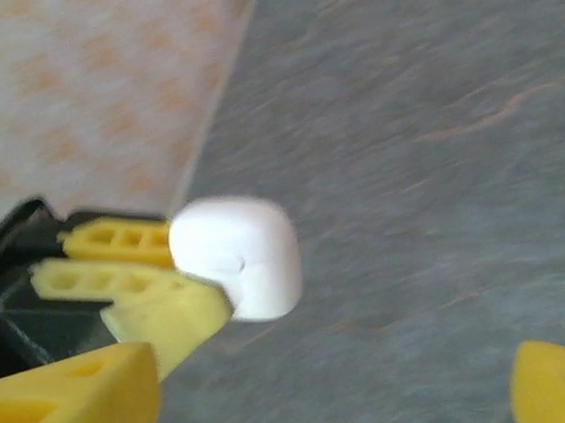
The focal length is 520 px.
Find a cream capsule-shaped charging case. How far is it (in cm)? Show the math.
Position in the image: (230, 242)
Edges: (174, 259), (300, 259)
Apparent size = 300 - 174 = 126 px
Physical size ≈ 4.3 cm
Distance from the camera = focal length * physical size / apparent size = 520 * 4.3 / 126 = 17.7 cm
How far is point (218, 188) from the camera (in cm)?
69.5
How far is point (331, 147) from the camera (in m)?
0.600
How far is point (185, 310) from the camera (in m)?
0.170
